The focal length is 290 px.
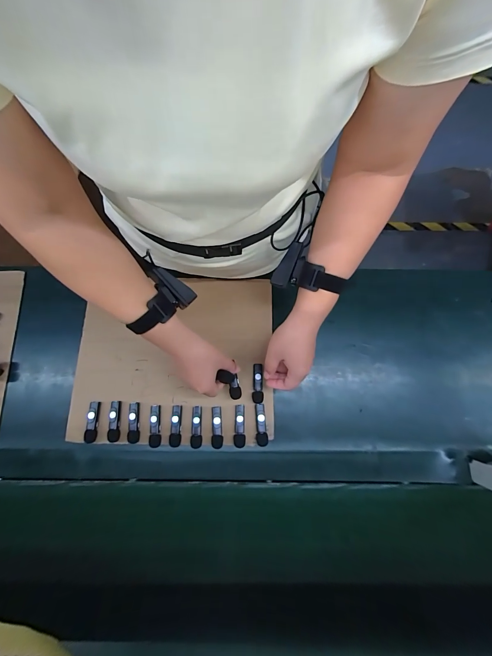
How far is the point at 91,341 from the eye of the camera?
52.4cm

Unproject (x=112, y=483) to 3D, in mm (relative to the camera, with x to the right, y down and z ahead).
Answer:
(-236, 271, 522)

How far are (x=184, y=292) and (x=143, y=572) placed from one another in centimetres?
45.0

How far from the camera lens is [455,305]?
0.621 m

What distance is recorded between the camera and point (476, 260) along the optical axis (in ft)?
4.449

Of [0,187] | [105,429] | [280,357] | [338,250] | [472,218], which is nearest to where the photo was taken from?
[0,187]

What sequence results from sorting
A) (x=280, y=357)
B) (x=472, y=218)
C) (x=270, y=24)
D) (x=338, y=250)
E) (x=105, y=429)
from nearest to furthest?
(x=270, y=24) < (x=338, y=250) < (x=280, y=357) < (x=105, y=429) < (x=472, y=218)

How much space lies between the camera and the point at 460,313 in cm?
61.6

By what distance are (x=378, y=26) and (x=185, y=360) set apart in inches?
14.00

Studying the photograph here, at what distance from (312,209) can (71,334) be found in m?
0.511

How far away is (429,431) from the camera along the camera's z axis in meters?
0.558

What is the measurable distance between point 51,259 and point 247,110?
253mm

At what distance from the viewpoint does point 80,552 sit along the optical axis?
1.532 feet

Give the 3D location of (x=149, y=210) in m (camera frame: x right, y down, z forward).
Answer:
(-0.115, -0.141, 0.335)

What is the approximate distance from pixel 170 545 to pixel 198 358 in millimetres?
348

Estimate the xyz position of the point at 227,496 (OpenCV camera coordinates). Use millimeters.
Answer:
(-36, 308, 554)

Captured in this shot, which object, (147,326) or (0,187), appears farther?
(147,326)

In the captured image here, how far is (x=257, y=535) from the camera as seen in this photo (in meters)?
0.540

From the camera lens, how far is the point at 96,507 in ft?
1.644

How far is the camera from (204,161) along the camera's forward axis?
8.14 inches

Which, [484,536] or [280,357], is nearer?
[280,357]

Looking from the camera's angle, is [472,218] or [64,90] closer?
[64,90]

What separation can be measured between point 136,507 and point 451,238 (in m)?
1.671
